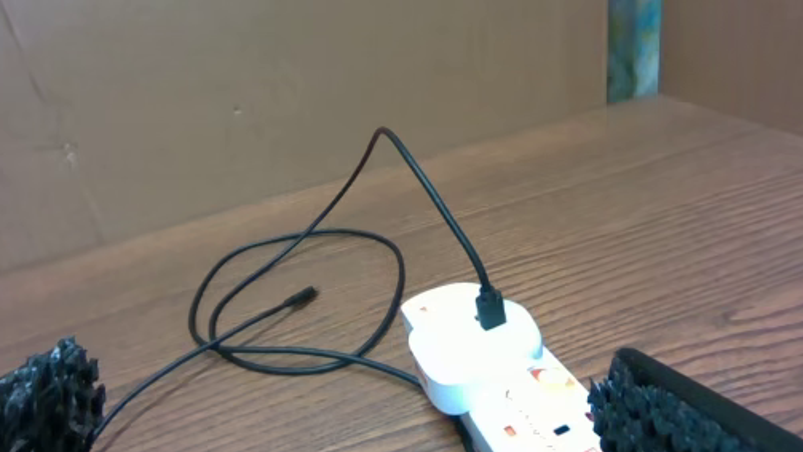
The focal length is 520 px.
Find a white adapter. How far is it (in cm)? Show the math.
Pixel: (497, 382)
Opposite edges: (463, 420), (550, 355)
Size in pixels = sqrt((550 - 463)^2 + (420 - 355)^2) = 109 px
Physical size ≈ 6.1 cm
Distance from the camera = focal length * physical size / size in pixels = 520 * 6.1 / 109 = 29.1 cm
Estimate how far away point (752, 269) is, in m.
0.35
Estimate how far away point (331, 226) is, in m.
0.54
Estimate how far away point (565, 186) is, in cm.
51.2
